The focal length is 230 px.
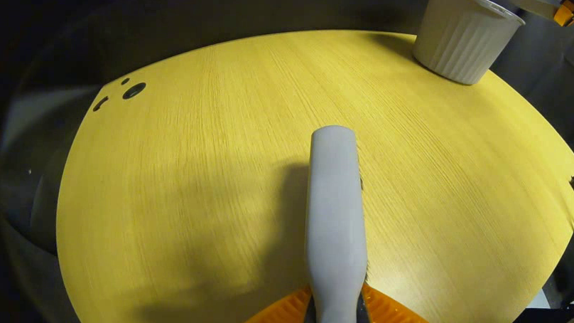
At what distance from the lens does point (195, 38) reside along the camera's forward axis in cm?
39.8

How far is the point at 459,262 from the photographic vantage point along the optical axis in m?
0.164

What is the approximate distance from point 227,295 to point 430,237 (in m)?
0.211

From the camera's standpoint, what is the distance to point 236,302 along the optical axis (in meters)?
0.161

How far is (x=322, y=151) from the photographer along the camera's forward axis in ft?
0.522

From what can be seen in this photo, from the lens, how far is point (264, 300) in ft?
0.529

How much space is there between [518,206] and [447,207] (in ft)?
0.480

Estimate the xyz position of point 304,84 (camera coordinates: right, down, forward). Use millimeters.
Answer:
(22, -136, 334)

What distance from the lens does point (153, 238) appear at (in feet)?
0.656

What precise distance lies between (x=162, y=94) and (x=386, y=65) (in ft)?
1.372

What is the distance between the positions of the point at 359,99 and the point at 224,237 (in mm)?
272

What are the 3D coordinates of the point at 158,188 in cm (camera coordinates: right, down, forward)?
(-15.3, 3.0, 23.4)

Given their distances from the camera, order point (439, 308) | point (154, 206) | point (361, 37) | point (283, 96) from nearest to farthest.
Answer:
point (439, 308) → point (154, 206) → point (283, 96) → point (361, 37)

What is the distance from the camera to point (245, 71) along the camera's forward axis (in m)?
0.362

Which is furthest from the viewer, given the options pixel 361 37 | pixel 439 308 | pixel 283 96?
pixel 361 37

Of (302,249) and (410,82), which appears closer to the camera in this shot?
(302,249)

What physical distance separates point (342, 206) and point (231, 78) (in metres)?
0.316

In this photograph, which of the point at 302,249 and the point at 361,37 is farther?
the point at 361,37

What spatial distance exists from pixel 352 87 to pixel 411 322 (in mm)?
346

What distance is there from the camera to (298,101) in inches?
12.15

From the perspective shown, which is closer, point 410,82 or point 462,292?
point 462,292

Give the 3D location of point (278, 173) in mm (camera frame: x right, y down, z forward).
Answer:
(-10, 15, 239)

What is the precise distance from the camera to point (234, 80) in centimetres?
34.6
